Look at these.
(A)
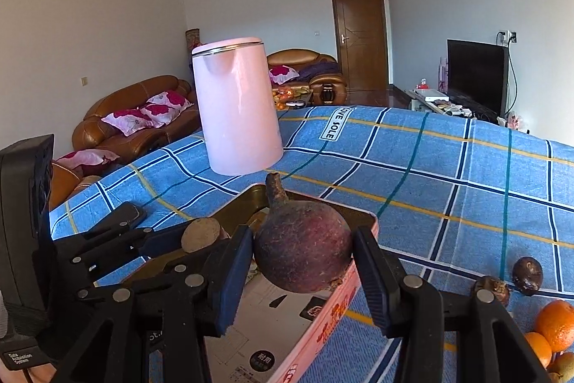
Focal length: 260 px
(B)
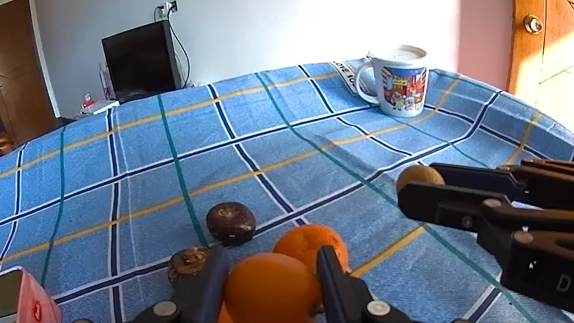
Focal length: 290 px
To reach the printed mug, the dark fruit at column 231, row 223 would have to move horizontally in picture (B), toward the right.
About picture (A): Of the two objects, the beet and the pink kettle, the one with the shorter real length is the beet.
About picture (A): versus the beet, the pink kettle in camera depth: farther
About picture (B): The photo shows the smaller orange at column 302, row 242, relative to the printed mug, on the left.
